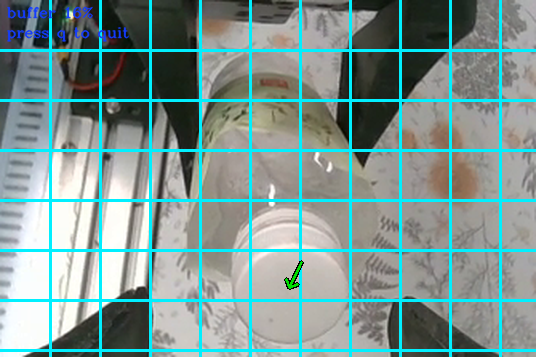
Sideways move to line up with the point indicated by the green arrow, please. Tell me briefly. Should be 0.5 cm to the right.
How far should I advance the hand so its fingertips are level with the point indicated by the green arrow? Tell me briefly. The point indicated by the green arrow: 0.9 cm.
